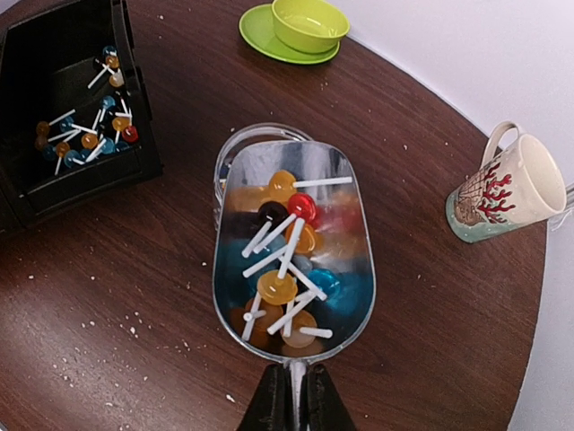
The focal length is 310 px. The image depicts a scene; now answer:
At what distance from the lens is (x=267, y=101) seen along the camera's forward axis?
1.160 feet

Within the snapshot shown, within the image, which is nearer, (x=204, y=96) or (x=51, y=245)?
(x=51, y=245)

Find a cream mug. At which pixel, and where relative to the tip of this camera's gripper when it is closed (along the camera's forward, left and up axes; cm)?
(504, 190), offset (16.7, -21.7, 7.8)

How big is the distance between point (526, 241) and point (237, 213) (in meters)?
0.483

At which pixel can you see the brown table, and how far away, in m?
(180, 260), 0.264 m

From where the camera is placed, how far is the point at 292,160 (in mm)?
143

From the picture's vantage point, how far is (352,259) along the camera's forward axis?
11.7 cm

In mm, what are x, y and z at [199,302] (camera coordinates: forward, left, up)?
(255, 82, -79)

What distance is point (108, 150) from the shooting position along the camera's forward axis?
213 mm

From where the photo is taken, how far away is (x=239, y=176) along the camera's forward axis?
0.134 meters

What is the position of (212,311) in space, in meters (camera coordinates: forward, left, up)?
(0.255, 0.071, -0.087)

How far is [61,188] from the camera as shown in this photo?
17.0cm

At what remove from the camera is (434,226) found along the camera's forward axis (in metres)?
0.348

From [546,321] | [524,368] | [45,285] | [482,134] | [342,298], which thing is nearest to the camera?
[342,298]

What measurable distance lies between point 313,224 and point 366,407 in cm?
23.0

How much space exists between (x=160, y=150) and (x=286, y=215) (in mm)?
224

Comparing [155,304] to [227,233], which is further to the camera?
[155,304]

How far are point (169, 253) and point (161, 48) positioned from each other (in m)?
0.285

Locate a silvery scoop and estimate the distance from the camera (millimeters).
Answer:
(253,162), 140 millimeters

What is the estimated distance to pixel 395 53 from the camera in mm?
450
